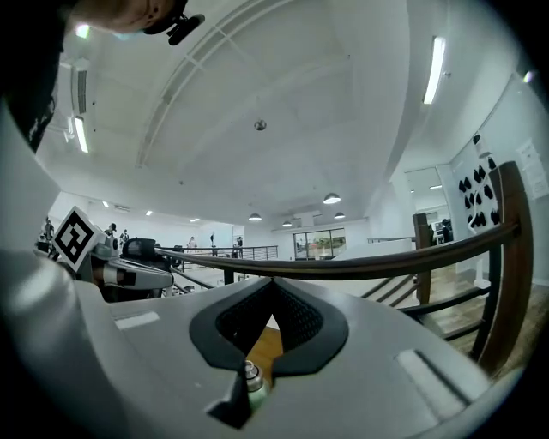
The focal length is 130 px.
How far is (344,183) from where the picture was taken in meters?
4.688

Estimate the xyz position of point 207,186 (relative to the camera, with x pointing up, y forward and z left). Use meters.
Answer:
(1.119, 4.594, 2.607)

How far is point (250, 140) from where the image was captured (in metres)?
2.817

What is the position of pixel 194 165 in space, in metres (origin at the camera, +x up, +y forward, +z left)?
(1.539, 3.430, 2.454)

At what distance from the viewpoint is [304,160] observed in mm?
3582

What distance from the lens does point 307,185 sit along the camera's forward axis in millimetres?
4924

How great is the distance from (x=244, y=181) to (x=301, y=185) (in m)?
2.200

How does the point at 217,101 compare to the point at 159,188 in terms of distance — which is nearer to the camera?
the point at 217,101

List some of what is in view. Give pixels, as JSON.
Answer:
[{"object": "cup", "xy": [252, 377]}]

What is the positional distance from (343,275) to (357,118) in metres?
3.216

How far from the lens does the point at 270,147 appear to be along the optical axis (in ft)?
10.172

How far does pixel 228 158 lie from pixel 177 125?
154.2 cm

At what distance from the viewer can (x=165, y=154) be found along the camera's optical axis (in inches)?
109.81

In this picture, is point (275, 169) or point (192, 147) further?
point (275, 169)

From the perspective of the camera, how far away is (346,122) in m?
2.253

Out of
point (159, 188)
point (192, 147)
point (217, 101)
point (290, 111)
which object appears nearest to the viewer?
point (217, 101)

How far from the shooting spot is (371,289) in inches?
53.66

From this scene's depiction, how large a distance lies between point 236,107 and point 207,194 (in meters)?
3.806
